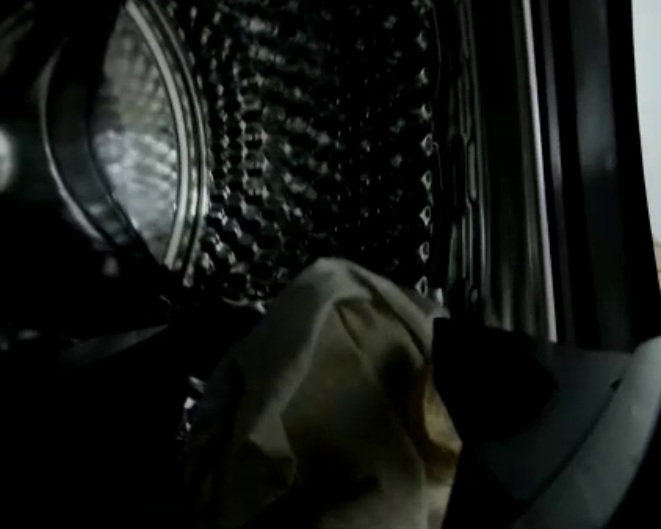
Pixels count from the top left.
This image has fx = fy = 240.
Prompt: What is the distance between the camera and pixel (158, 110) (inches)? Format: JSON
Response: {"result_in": 7.9}

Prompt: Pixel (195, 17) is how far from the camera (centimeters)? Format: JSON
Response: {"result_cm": 14.5}

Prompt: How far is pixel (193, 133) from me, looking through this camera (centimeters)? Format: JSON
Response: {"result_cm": 24.6}

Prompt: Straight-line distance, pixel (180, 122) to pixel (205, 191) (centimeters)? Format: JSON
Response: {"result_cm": 9.8}

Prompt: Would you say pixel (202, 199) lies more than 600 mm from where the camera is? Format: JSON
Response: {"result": false}

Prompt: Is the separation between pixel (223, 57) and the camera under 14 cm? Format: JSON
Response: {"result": false}

